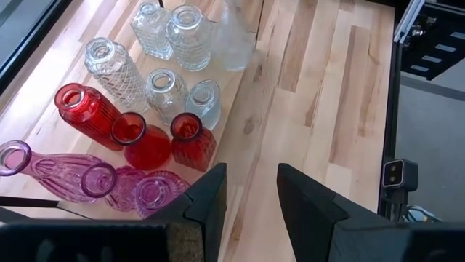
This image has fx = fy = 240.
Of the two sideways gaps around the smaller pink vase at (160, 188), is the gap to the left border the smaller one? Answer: yes
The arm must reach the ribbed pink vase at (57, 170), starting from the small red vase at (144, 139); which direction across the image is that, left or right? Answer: left
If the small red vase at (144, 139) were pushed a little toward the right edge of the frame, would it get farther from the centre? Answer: no
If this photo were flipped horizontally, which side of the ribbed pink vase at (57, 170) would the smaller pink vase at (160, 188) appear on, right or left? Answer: left
